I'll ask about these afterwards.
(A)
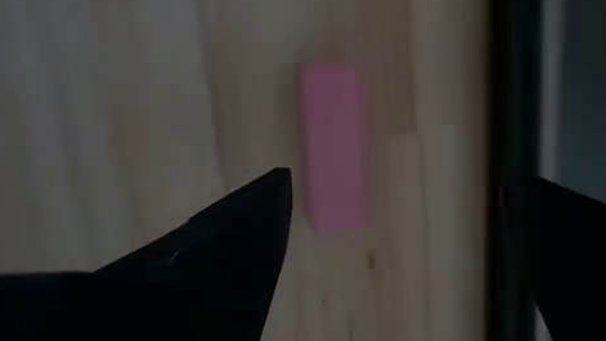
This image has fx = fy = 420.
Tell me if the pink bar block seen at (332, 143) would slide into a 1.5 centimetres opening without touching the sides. no
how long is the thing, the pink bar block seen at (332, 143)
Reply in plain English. The span of the pink bar block seen at (332, 143) along its longest direction is 7.2 centimetres.
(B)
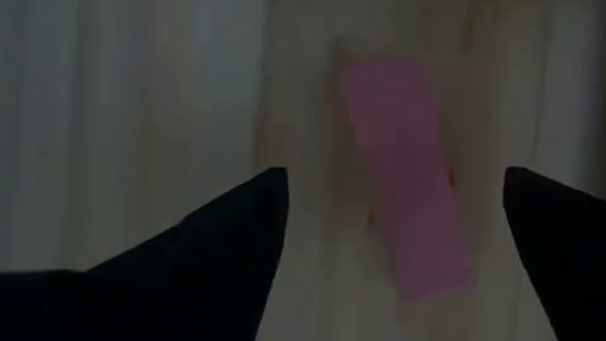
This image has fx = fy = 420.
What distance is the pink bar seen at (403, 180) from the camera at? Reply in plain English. The range from the camera to the pink bar seen at (403, 180) is 13.4 centimetres.
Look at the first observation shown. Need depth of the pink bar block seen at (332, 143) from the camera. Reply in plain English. The image puts the pink bar block seen at (332, 143) at a depth of 17.3 centimetres.
